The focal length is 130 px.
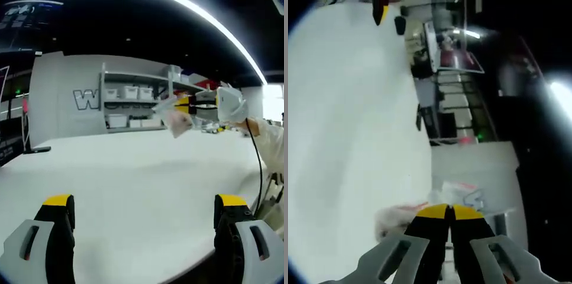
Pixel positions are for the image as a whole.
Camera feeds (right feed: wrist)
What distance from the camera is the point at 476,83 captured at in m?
4.637

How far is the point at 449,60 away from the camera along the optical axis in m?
0.587

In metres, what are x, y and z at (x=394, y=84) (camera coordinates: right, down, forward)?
(-0.133, -0.208, 0.410)

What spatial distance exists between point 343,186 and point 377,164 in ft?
0.412

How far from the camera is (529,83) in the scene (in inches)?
18.36

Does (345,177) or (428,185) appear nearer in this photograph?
(345,177)

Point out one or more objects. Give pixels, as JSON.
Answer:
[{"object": "clear bag", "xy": [454, 194]}]

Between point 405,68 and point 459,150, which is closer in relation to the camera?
point 405,68

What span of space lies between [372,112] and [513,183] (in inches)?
123.81

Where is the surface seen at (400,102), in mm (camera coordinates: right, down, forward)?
(-119, -156, 474)

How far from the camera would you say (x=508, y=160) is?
267.1 centimetres

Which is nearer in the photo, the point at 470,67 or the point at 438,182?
the point at 470,67

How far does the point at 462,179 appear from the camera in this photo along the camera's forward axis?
2648mm

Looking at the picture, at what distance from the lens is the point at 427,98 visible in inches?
91.43

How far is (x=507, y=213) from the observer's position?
2.037 m

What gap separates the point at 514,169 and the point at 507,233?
168.3 centimetres

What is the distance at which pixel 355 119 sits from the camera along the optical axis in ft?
0.703

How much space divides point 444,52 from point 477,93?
14.742ft
